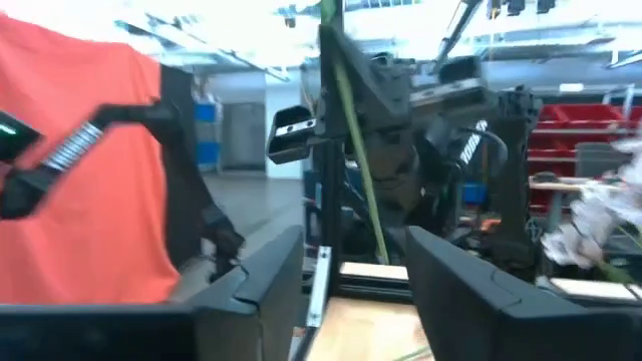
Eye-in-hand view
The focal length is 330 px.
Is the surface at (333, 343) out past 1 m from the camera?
no
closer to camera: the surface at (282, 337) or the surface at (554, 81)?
the surface at (282, 337)
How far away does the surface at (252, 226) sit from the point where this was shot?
3.84 m
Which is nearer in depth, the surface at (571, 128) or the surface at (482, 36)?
the surface at (571, 128)
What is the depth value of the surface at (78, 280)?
1.76 m
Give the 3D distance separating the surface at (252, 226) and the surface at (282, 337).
3.87 m
